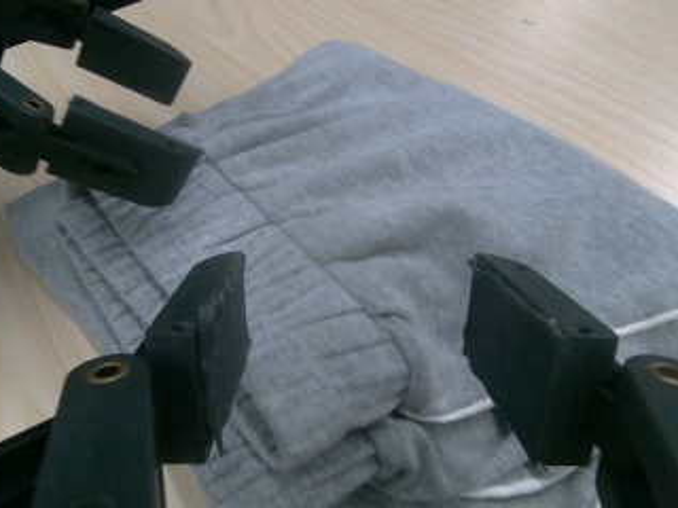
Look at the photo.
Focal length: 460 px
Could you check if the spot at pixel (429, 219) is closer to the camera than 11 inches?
Yes.
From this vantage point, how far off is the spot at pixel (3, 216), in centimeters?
20.1
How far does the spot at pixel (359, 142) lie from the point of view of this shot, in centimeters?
18.6
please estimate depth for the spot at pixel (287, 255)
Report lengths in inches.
5.8
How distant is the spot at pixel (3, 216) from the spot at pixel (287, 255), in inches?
5.9
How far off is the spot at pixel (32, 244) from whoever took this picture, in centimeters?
18.5
